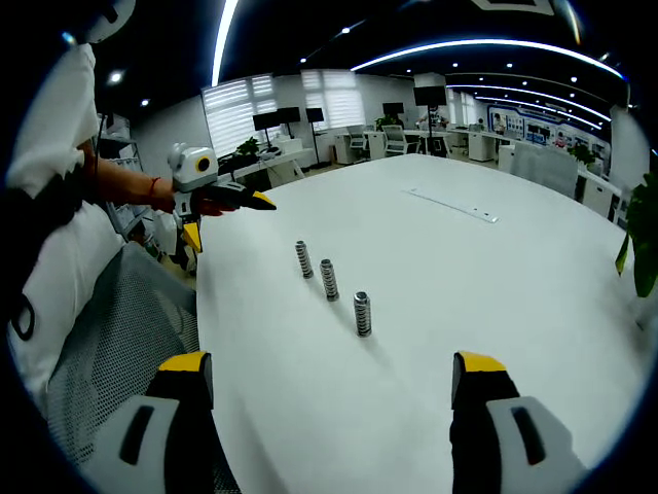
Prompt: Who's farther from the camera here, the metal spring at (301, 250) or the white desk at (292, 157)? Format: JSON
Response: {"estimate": "white desk"}

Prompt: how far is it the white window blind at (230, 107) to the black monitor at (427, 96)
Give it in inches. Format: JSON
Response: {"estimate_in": 150.8}

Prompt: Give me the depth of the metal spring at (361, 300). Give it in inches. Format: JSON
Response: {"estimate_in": 7.8}

